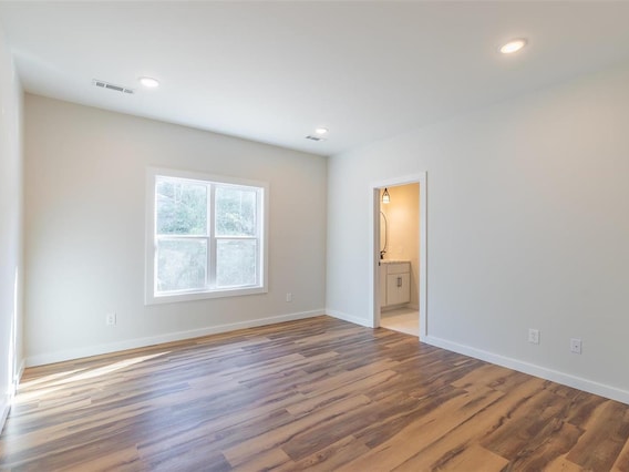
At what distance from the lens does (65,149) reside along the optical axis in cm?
335

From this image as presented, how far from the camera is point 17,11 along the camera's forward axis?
2.05 meters

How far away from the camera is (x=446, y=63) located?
262 centimetres

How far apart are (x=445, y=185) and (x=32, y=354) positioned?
4.66m

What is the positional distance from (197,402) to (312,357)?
131 cm

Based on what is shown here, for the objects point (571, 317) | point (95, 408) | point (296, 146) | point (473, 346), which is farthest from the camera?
point (296, 146)

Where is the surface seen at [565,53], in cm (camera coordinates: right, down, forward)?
(188, -136, 247)

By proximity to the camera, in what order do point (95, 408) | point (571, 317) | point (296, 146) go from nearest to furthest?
point (95, 408) → point (571, 317) → point (296, 146)

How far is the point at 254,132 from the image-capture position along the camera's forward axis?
4303 millimetres

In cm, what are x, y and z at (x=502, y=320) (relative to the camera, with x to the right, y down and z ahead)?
(189, 85, 331)

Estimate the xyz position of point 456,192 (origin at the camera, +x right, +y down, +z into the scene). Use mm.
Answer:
(1603, -494, 3711)

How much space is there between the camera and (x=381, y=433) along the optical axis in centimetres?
211

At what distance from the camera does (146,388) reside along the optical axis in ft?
8.95

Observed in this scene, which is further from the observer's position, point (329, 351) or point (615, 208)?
point (329, 351)

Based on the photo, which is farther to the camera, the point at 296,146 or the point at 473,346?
the point at 296,146

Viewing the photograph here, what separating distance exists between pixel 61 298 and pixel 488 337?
441cm

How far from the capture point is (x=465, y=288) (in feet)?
11.9

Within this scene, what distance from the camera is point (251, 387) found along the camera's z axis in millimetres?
2766

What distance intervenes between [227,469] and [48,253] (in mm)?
2851

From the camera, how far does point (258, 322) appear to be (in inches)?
186

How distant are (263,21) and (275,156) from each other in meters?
2.80

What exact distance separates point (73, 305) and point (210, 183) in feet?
6.70
